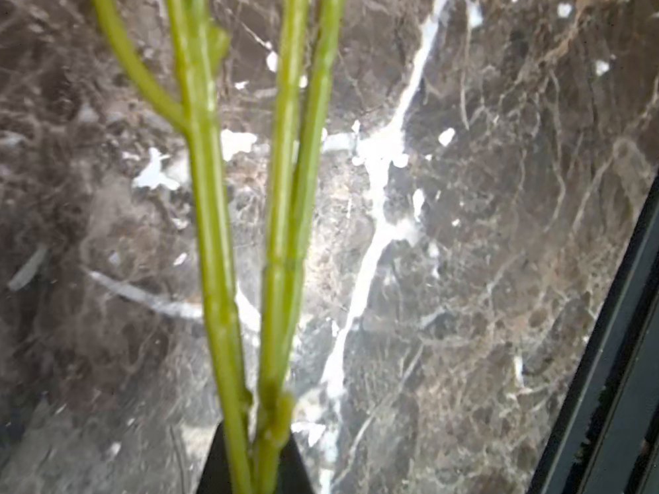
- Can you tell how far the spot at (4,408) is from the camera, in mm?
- About 118 millimetres.
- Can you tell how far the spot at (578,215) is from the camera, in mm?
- About 191 millimetres.
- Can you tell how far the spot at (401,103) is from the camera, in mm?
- About 154 millimetres.
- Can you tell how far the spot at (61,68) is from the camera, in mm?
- About 111 millimetres.
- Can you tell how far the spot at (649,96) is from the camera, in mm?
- About 198 millimetres.
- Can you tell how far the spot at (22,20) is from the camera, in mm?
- About 105 millimetres.
